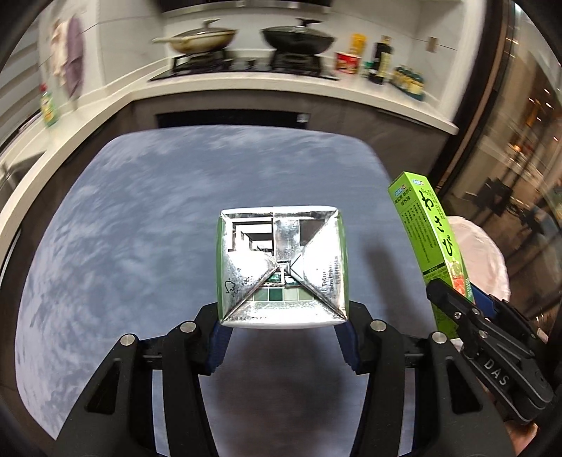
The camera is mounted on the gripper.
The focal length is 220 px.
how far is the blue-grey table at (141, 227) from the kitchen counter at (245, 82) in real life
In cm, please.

~57.1 cm

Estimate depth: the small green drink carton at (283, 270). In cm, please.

Maybe 7.7 cm.

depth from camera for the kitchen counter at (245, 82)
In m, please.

It's about 0.577 m away.

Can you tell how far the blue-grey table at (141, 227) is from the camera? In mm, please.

It's about 261 mm away.

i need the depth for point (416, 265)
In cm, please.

Estimated at 27.2 cm.

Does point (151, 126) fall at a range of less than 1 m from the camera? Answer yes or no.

yes

